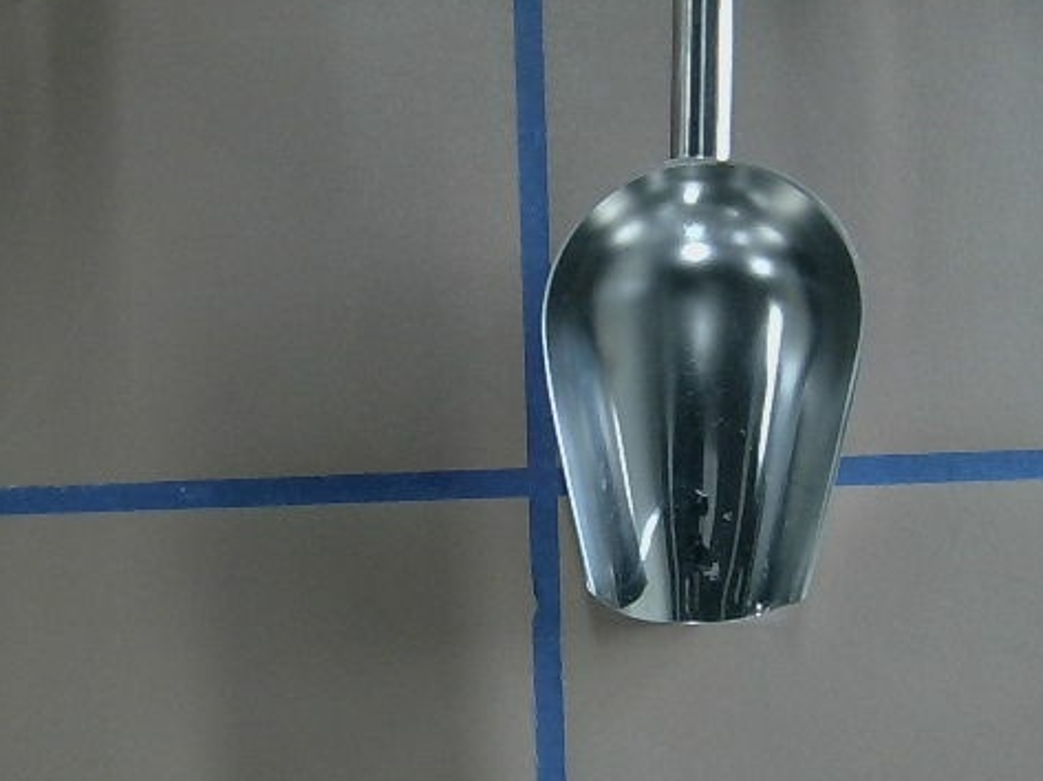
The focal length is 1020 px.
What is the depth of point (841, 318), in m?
0.306
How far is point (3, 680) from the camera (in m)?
0.361
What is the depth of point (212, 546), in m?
0.358
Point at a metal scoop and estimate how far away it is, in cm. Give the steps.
Pixel: (702, 314)
Edge pixels: (555, 267), (858, 295)
Apparent size = √((858 - 555)² + (295 - 267)²) = 304 px
Real size ≈ 9.1 cm
Depth = focal length · real size / apparent size = 1020 · 9.1 / 304 = 30.5 cm
